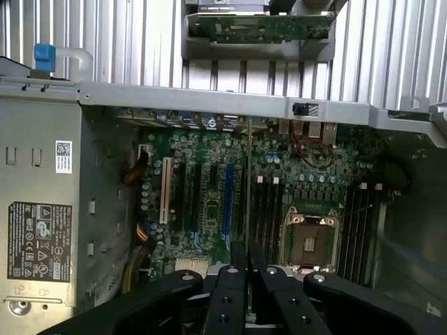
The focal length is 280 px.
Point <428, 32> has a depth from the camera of 14.8 inches.
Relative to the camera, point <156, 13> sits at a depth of 14.3 inches.
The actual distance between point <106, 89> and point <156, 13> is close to 8.5 inches.
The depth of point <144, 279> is 14.7 inches.
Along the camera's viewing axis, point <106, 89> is 8.1 inches out.
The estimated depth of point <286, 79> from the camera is 14.8 inches.
